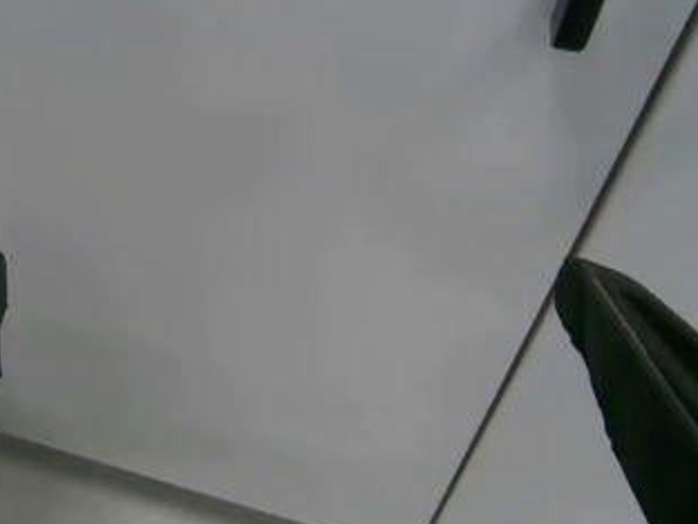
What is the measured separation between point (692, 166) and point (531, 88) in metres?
0.07

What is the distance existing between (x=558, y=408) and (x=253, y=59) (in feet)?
0.81

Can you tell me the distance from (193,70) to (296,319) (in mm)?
162

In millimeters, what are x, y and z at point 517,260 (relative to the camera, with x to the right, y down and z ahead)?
(77, 0, 356)

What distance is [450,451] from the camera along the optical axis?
47.1 cm

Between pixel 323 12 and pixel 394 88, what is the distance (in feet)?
0.14

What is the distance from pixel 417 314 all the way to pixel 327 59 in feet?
0.49

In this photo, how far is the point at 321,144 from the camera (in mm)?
340

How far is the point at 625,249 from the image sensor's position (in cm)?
33.4

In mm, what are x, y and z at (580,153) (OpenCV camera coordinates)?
(90, -42, 309)

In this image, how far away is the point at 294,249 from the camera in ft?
1.28

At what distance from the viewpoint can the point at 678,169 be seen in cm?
30.4

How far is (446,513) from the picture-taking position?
0.52 metres

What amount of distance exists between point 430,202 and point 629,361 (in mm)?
240

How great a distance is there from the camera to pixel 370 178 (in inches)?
13.65

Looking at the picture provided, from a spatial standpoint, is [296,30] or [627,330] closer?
[627,330]

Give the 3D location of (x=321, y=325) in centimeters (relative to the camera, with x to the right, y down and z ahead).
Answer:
(-1.7, 3.8, 42.6)

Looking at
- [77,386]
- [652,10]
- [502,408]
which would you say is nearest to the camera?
[652,10]

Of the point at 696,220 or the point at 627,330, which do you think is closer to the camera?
the point at 627,330

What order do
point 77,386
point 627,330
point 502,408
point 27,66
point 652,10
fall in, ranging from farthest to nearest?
point 77,386
point 502,408
point 27,66
point 652,10
point 627,330

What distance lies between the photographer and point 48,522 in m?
0.68

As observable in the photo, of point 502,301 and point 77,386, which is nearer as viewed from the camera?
point 502,301

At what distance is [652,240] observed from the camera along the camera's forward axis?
0.33 m
